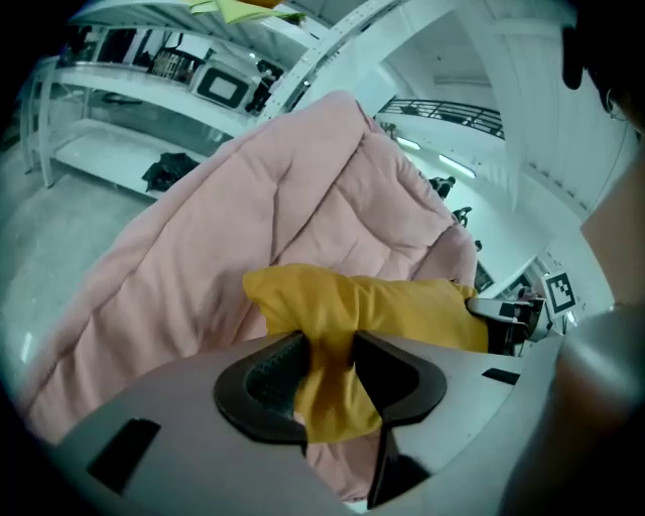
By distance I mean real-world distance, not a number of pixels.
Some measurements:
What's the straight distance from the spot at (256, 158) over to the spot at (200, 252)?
5.2 in
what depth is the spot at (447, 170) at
112.4 in
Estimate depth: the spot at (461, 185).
103.4 in
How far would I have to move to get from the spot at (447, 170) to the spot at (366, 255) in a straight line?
171.6 in
